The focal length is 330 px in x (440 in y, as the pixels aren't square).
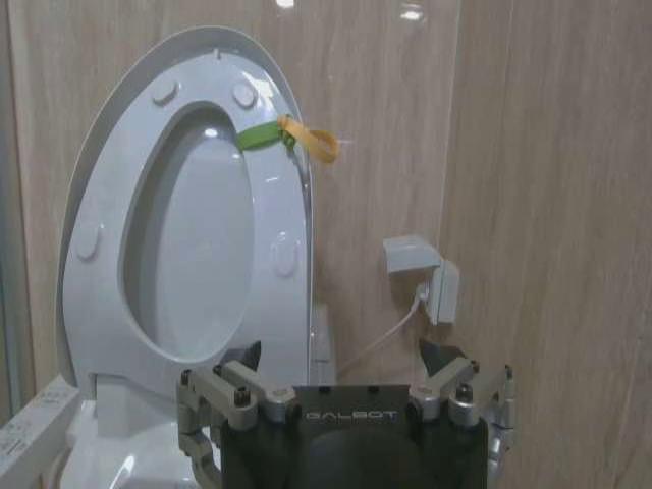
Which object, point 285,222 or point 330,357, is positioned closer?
point 285,222

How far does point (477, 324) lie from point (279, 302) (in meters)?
0.361

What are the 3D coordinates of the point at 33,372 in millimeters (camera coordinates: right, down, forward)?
(-808, 250, 887)

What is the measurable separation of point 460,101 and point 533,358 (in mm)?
465

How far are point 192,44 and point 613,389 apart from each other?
0.664 meters

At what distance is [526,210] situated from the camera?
1.537ft

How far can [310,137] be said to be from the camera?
46.9 cm

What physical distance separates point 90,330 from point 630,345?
66.9 cm

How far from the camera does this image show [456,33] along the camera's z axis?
2.508 feet

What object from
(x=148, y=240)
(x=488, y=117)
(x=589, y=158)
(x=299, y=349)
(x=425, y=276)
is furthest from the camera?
(x=425, y=276)

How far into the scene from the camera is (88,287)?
1.601ft

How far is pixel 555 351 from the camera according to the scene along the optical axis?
38.9cm

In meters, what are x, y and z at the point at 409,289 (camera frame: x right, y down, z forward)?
(0.205, 0.077, 0.851)

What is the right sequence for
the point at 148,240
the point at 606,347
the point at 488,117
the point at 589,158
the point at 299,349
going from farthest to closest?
the point at 488,117, the point at 148,240, the point at 299,349, the point at 589,158, the point at 606,347

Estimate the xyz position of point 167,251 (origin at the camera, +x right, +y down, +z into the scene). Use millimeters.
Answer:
(-273, 1, 553)

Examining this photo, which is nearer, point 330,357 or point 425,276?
point 330,357

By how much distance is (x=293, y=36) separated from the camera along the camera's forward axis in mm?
764

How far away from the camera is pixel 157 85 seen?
0.519 m

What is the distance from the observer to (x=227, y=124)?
54.3 cm

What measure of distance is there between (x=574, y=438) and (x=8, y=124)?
47.53 inches

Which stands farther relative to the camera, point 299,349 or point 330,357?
point 330,357

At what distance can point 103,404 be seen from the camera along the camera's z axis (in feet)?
1.760

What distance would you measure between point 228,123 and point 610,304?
0.532 meters
